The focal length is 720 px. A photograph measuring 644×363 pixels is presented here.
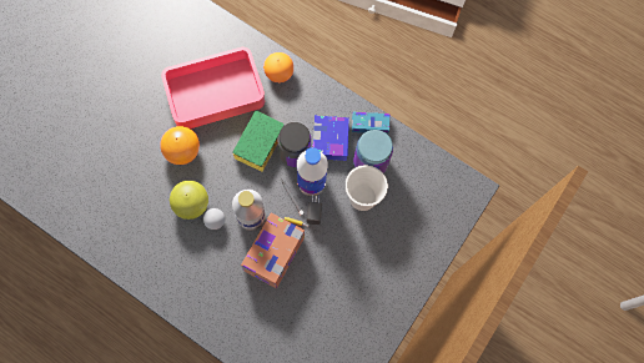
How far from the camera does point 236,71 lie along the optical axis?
1.581 m

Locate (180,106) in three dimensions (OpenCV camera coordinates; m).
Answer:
(-0.305, -0.162, 1.554)

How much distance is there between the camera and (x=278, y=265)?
1.396m

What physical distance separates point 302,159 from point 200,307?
1.174 ft

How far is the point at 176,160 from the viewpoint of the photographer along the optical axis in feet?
4.819

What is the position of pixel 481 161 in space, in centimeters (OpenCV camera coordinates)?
(55.1, -7.0, 249.7)

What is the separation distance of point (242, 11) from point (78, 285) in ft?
3.655

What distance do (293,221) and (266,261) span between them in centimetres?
12.1

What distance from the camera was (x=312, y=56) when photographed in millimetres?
2597

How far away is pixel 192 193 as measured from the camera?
1.430m

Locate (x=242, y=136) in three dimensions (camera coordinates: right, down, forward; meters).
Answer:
(-0.165, -0.094, 1.500)

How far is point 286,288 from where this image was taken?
4.761 feet

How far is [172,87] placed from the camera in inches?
61.67

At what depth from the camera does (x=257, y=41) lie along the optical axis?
1607 millimetres

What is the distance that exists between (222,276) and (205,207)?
0.463 feet

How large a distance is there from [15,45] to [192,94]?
411 millimetres

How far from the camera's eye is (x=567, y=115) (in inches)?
100.61

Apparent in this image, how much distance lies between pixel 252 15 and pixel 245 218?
142.9 cm
